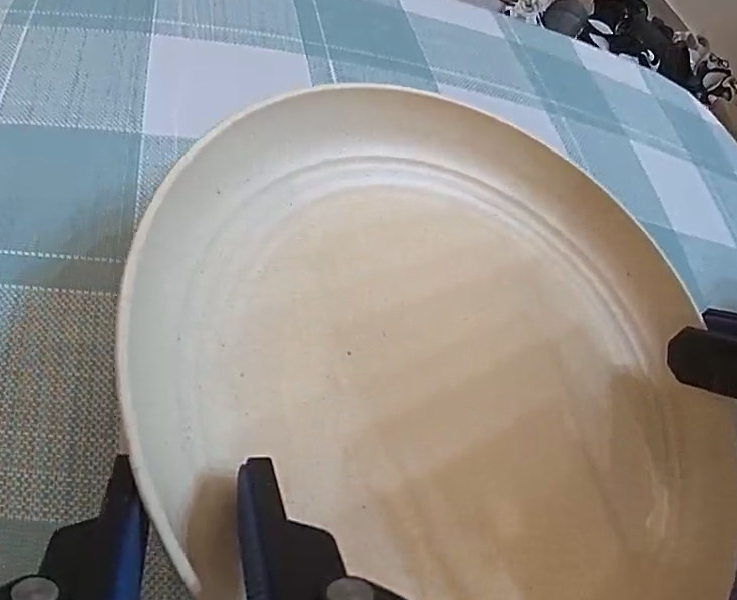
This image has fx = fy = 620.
### Range to the surface at x=393, y=524?
[1] 15.0cm
[2] 23.9cm
1

### Find the depth of the surface at x=596, y=440.
[1] 33.7cm
[2] 59.9cm
[3] 18.9cm
3

### Would the surface at x=605, y=582 be farther from the viewpoint than the surface at x=609, y=384?
[1] Yes
[2] No
2

### In this picture, how far from the camera is the surface at x=266, y=303?
[1] 16.2cm
[2] 8.0cm
[3] 1.9cm
[4] 3.9cm
1

### What's the distance from my viewpoint to the surface at x=70, y=105?
[1] 23.7cm
[2] 83.6cm
[3] 44.5cm
1

